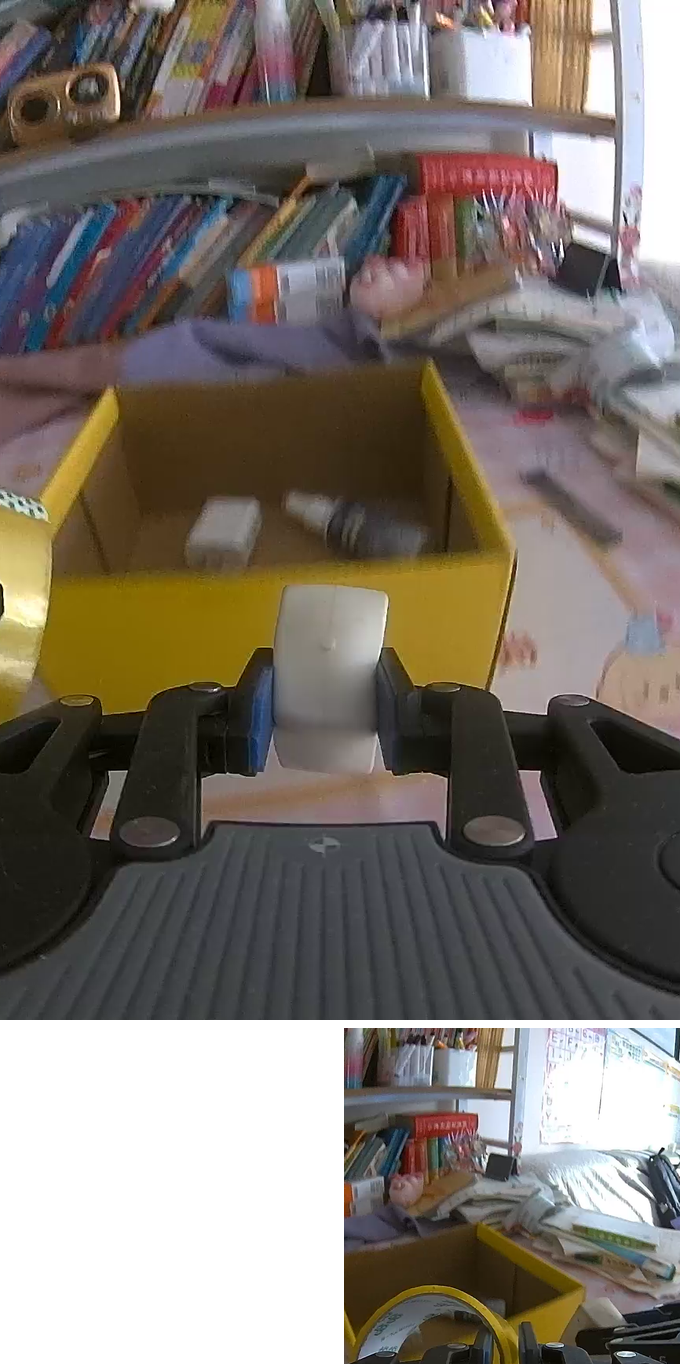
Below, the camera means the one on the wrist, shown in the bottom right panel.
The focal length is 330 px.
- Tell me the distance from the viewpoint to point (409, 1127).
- 86.9 centimeters
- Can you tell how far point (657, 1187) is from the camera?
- 181.5 centimeters
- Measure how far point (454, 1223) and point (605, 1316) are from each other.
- 61.2 centimeters
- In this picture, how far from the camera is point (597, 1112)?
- 176.8 centimeters
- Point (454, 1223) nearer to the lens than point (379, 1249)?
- no
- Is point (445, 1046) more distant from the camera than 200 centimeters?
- no
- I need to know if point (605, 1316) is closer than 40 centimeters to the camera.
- yes
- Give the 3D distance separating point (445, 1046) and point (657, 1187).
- 149.8 centimeters
